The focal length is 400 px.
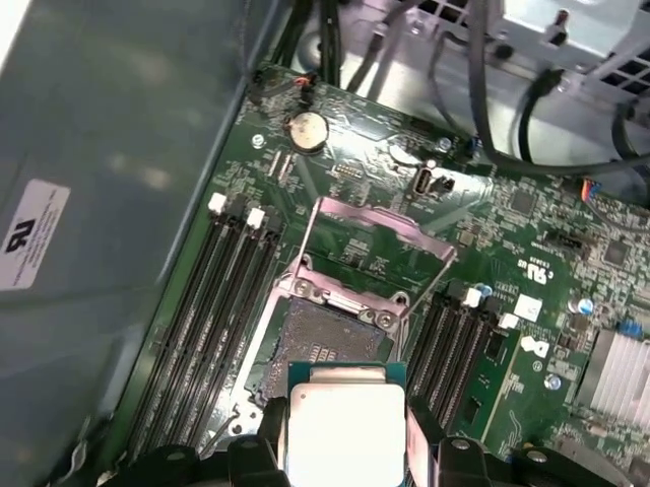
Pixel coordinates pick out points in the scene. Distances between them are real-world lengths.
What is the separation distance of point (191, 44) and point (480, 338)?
19.1cm

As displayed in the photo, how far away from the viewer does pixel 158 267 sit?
20.0 cm

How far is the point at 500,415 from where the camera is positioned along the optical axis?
21.6 centimetres

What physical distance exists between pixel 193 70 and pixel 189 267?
0.330 feet

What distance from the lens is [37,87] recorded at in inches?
3.48

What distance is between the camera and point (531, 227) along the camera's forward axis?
0.220 meters

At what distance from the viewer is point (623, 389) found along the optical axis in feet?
0.681

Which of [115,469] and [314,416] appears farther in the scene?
[115,469]

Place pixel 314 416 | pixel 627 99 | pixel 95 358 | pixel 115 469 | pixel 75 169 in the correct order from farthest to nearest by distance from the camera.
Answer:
pixel 627 99 > pixel 115 469 > pixel 95 358 > pixel 314 416 > pixel 75 169

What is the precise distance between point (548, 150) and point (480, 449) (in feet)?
0.638

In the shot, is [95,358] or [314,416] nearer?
[314,416]

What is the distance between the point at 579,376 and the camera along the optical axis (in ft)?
0.713

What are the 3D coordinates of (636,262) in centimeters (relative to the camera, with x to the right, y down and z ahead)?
(17.3, 0.7, 22.0)

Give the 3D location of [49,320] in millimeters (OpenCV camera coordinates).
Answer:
(-88, 23, 127)

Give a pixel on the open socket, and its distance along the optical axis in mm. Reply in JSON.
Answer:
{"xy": [317, 340], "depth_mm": 212}

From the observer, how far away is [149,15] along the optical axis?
0.388 ft

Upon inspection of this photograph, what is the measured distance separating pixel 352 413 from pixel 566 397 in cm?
14.1

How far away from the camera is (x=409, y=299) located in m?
0.216
